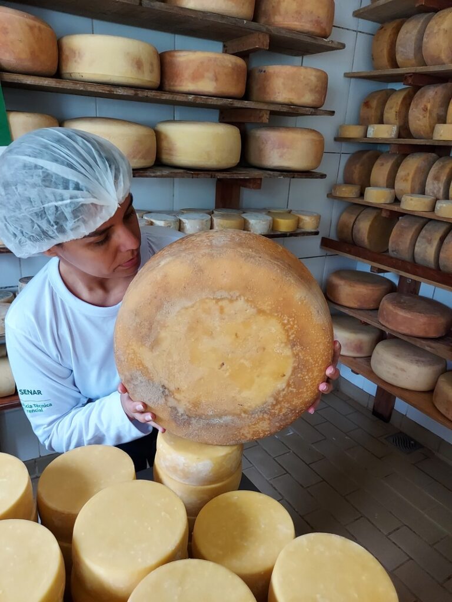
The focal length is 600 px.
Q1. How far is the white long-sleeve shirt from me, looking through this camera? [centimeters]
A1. 119

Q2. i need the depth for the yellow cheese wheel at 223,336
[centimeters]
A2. 93

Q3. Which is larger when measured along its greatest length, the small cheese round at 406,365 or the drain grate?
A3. small cheese round

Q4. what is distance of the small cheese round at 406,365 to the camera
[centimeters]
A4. 198

